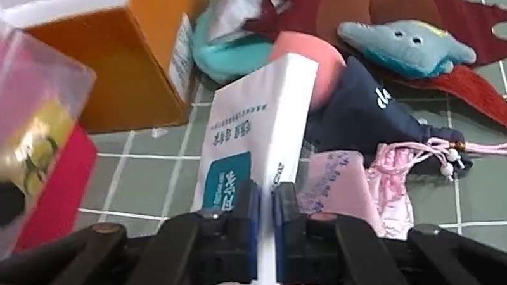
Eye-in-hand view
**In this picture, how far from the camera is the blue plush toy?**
286 mm

